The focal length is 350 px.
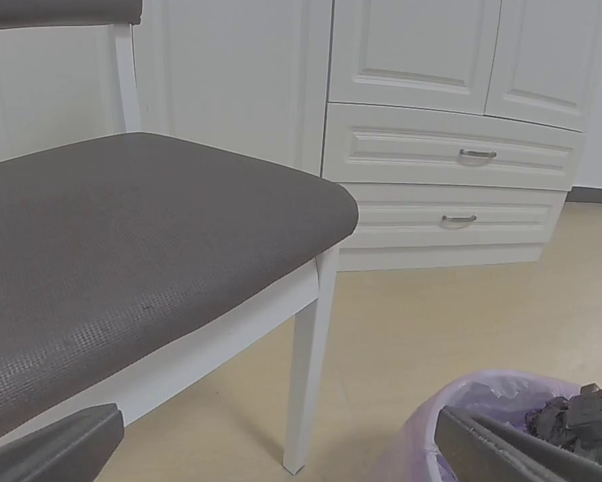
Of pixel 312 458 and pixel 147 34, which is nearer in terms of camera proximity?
pixel 312 458

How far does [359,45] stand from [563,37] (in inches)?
22.43

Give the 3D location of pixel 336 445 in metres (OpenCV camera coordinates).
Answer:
(0.062, 0.329, 0.512)

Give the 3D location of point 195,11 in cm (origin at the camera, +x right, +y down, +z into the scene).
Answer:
(-19.8, -44.7, 58.0)

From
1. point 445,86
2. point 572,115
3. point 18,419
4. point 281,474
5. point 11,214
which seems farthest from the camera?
point 572,115

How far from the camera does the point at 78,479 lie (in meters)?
0.07

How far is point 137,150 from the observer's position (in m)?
0.35

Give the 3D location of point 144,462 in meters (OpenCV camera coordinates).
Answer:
(-0.237, 0.344, 0.447)

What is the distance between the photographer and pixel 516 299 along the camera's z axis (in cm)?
87.8

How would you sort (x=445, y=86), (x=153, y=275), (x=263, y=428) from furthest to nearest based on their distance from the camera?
1. (x=445, y=86)
2. (x=263, y=428)
3. (x=153, y=275)

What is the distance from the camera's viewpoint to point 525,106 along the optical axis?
0.78 m

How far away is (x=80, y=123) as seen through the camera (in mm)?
640

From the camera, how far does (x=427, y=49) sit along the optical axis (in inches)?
26.96

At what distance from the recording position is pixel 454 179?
844 millimetres

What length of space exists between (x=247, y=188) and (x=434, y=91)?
65.4 centimetres

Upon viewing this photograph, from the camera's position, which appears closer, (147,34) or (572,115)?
(147,34)

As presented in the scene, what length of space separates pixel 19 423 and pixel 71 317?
0.155ft

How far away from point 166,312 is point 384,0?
0.75 m

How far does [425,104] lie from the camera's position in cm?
73.9

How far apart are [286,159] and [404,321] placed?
0.46 meters

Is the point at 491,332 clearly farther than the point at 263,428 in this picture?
Yes

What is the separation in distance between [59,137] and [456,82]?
905mm

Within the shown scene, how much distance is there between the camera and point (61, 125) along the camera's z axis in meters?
0.63
